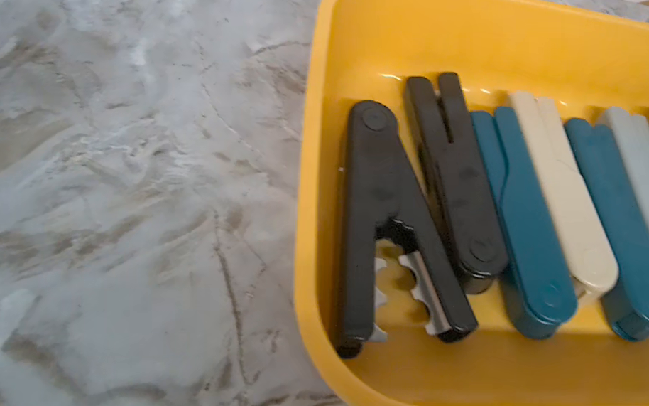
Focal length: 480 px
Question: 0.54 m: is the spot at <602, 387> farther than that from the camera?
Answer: No.

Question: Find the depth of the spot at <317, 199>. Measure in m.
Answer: 0.203 m.

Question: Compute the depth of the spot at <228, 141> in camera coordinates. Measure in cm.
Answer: I'd estimate 30.3 cm.

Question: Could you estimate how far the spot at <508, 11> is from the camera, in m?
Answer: Depth: 0.282 m.

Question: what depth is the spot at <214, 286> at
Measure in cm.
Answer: Around 25.8 cm.

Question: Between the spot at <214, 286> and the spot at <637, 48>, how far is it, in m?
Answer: Around 0.303 m, point to point.

